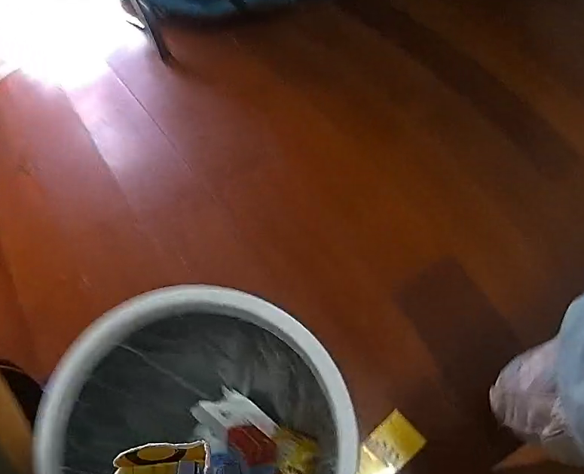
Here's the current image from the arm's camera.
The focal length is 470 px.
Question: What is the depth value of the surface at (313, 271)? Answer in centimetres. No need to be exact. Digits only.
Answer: 65

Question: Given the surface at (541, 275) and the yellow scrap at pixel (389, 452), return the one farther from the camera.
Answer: surface at (541, 275)

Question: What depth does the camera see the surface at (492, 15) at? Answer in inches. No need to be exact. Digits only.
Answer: 37

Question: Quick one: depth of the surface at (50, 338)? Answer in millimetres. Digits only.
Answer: 638

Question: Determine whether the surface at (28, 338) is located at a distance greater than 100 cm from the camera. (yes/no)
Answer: no

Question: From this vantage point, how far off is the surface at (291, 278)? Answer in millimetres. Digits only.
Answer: 646

